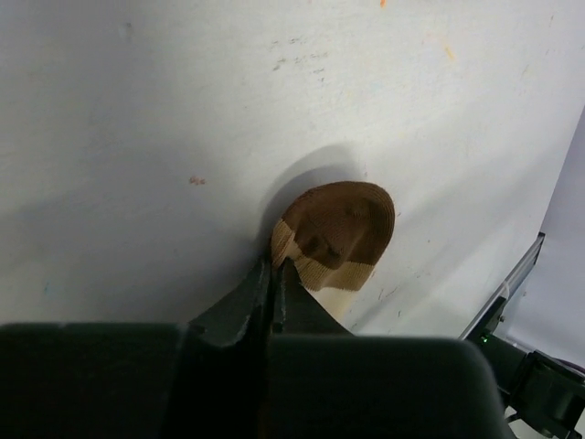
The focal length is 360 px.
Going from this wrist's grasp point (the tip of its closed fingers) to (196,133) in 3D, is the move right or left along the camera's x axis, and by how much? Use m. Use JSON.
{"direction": "left", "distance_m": 0.023}

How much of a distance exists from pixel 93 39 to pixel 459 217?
294 mm

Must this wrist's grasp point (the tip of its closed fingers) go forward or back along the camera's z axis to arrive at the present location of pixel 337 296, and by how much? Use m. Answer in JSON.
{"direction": "forward", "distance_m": 0.041}

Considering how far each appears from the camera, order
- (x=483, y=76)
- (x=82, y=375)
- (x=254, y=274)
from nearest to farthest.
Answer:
(x=82, y=375) < (x=254, y=274) < (x=483, y=76)

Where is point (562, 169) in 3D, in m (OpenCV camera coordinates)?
(0.452, -0.087, 0.589)

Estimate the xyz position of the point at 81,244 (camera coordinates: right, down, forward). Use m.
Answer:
(-0.058, 0.006, 0.098)

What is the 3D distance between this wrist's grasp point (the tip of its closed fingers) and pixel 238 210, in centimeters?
3.1

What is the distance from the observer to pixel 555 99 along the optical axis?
0.382 metres

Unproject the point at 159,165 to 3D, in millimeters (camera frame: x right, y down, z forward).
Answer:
(-39, -17, 106)

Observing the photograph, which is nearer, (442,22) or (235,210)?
(235,210)

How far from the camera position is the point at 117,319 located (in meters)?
0.114

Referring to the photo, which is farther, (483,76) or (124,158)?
(483,76)

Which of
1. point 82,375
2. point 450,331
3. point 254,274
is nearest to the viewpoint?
point 82,375

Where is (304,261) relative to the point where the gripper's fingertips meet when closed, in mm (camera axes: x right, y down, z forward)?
(12, -1, 8)

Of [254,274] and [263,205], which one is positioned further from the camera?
[263,205]

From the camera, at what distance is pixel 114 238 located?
0.104m

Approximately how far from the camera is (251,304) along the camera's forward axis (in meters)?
0.093

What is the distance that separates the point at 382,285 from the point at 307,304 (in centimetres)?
16.5

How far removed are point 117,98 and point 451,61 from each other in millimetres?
183

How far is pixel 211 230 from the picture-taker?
12.8 cm

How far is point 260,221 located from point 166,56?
0.223ft

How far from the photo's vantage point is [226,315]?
0.085 m

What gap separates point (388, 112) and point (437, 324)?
0.282 metres

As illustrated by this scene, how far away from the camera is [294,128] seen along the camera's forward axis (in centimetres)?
13.7

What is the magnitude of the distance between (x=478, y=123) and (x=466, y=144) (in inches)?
0.72

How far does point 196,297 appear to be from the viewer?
0.441ft

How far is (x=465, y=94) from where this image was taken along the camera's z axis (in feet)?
0.749
